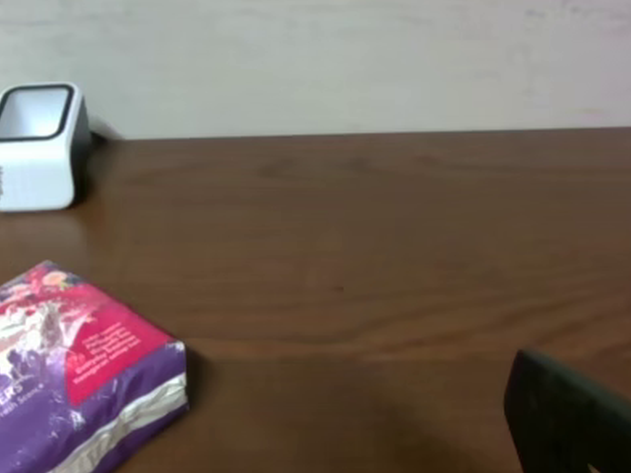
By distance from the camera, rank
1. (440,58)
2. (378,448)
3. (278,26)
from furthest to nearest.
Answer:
(440,58) > (278,26) > (378,448)

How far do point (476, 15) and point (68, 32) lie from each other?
0.427 m

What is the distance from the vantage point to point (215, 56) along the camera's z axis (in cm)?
54.7

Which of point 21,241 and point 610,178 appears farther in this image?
point 610,178

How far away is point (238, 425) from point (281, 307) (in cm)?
9.9

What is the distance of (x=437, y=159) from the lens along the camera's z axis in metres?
0.564

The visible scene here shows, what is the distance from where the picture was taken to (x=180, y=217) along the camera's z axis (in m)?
0.453

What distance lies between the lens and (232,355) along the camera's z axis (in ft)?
1.059

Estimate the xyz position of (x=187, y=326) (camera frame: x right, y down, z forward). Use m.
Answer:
(-0.086, 0.060, 0.340)

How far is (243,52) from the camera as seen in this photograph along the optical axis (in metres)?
0.547

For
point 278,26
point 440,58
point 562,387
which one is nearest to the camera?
point 562,387

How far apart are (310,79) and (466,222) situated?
23.4cm

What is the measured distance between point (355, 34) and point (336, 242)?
0.251 meters

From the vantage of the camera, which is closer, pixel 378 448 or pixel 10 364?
pixel 10 364

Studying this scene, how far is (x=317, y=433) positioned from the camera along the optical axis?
0.281m

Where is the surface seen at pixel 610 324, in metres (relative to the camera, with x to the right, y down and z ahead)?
(0.186, 0.056, 0.366)

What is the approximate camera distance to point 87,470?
0.748 feet

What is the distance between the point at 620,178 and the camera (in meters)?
0.539

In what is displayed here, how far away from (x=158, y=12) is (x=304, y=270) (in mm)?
322

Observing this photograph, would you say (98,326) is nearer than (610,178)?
Yes

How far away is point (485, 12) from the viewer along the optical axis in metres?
0.553

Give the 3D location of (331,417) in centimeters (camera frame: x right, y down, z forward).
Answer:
(0.8, 9.8, 29.0)

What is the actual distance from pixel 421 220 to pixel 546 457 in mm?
376
